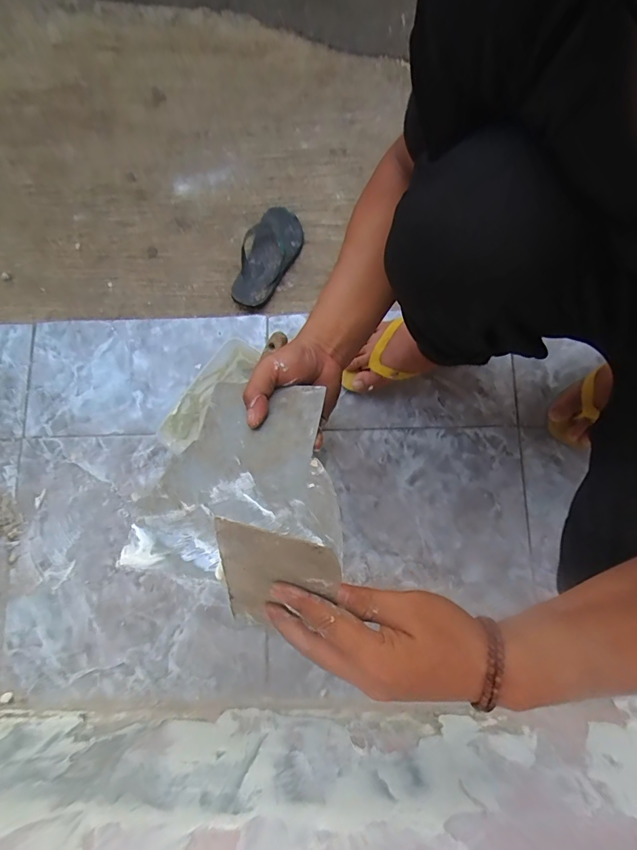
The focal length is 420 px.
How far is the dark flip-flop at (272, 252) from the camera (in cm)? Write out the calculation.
Edge pixels: (293, 213), (235, 302)
Actual size ≈ 19.6 cm
Size in pixels = √((293 − 235)² + (302 − 213)²) = 106 px
Depth = focal length × actual size ÷ size in pixels = 420 × 19.6 ÷ 106 = 77.7 cm
